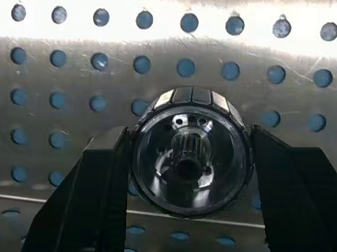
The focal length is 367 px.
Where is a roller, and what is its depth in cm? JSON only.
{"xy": [185, 149], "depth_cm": 9.8}
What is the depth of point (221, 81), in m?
0.133
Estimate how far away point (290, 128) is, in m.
0.132
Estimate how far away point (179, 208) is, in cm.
10.2
